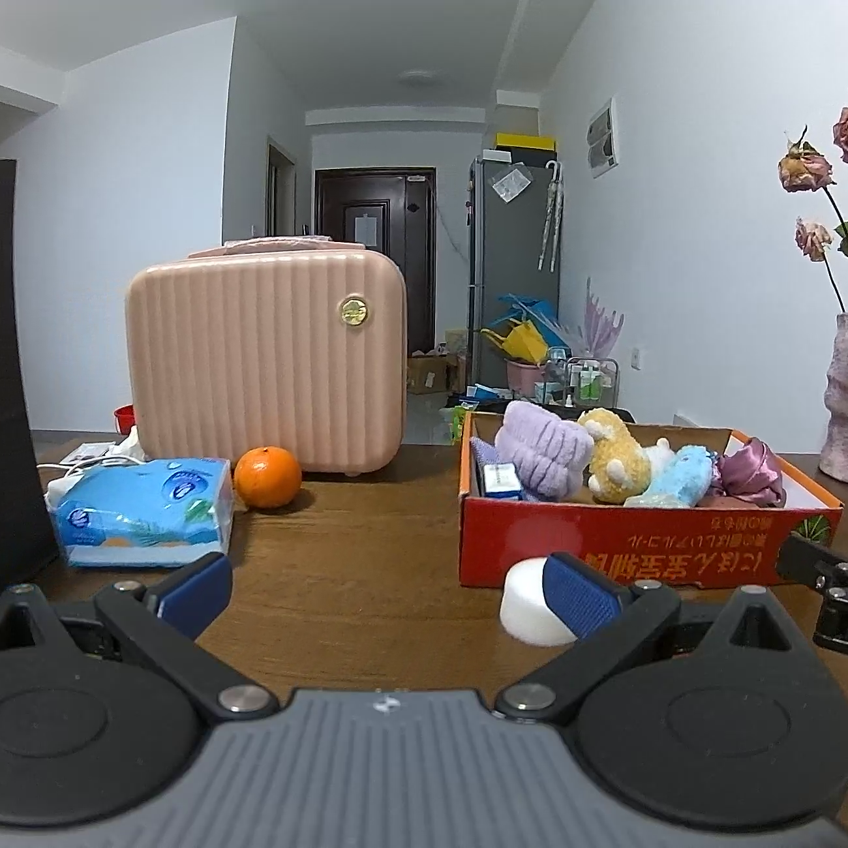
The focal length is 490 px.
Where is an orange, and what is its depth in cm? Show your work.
Pixel: (266, 478)
Endpoints: (267, 447), (267, 508)
Size in the image = 508 - 447 = 61 px
Real size ≈ 5.7 cm
Depth = focal length × real size / size in the image = 490 × 5.7 / 61 = 45.8 cm
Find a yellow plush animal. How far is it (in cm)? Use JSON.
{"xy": [621, 472], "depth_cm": 41.9}
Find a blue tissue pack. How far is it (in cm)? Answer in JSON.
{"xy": [161, 513], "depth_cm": 32.7}
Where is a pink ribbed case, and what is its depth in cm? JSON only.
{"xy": [244, 354], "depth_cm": 47.0}
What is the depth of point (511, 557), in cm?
31.5
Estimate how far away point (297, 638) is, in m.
0.276
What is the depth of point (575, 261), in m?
2.530
